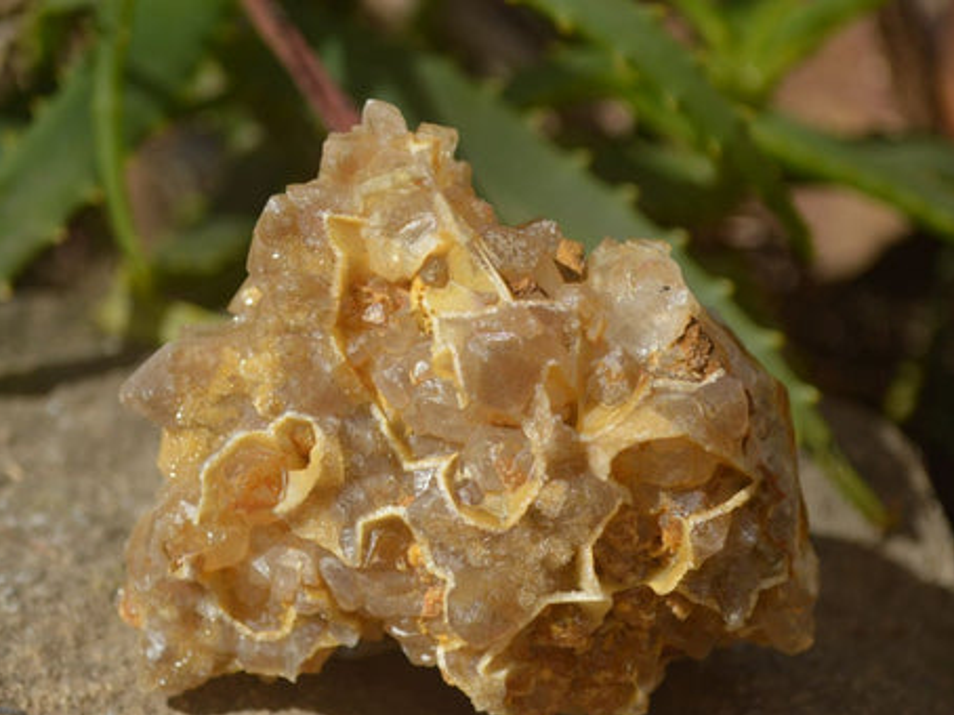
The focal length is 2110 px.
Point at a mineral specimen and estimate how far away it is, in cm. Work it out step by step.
Location: (461, 455)
Endpoints: (127, 385), (801, 518)
Size in the image = sqrt((801 - 127)^2 + (518 - 385)^2) = 687 px
True size ≈ 9.7 cm
Depth = focal length * true size / size in the image = 2110 * 9.7 / 687 = 29.8 cm
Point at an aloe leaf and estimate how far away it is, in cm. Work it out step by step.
Location: (572, 207)
Endpoints: (333, 26), (883, 509)
Size in the image = sqrt((883 - 333)^2 + (509 - 26)^2) = 732 px
True size ≈ 13.8 cm
Depth = focal length * true size / size in the image = 2110 * 13.8 / 732 = 39.8 cm
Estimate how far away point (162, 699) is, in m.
0.317
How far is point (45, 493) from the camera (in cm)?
36.7
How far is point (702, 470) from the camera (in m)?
0.293
